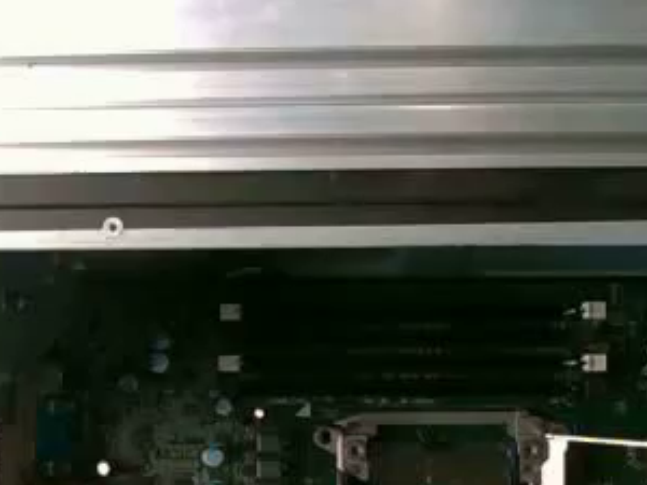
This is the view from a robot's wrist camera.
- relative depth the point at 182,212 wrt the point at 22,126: -190 millimeters
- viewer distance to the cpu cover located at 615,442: 327 millimeters
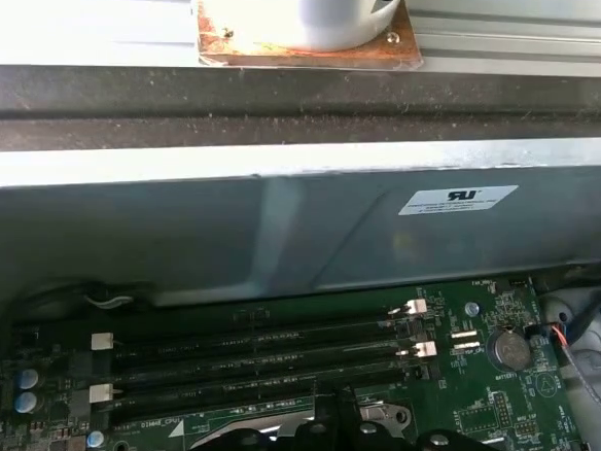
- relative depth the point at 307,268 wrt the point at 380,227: 34 millimeters
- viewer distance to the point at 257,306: 201 millimeters
